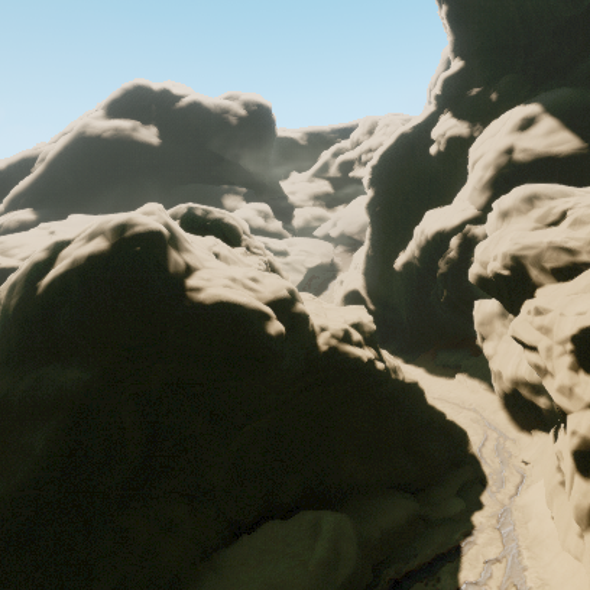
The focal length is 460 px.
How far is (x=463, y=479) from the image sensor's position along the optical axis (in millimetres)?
18600

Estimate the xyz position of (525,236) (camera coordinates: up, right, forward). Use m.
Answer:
(2.42, 9.59, 17.90)

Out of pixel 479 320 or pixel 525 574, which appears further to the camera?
pixel 479 320

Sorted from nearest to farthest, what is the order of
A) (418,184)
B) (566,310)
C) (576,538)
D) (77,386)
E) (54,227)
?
(77,386), (576,538), (566,310), (418,184), (54,227)

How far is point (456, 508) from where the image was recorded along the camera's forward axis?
1677 cm

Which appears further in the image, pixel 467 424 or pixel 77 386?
pixel 467 424

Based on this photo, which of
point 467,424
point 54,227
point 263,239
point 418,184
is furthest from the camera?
point 263,239

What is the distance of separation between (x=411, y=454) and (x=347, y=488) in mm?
3055

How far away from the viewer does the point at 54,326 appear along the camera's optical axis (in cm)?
1187

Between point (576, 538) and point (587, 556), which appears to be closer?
point (587, 556)

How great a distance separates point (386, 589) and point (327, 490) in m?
3.63

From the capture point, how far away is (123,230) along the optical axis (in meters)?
11.8

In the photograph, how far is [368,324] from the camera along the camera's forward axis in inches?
702

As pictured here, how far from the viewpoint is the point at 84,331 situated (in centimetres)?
1163

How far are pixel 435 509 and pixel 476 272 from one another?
9.35 meters

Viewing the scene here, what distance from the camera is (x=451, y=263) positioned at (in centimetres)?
3007

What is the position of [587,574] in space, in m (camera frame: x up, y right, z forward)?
(-6.87, 7.31, 11.57)

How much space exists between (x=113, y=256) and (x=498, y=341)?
2002 cm

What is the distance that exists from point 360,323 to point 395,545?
7.14 metres

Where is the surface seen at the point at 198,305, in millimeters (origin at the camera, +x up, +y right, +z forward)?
(-179, -2245, 11841)

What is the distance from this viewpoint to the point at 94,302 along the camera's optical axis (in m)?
11.5

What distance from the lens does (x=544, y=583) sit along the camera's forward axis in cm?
1223

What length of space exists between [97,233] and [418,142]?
35271mm
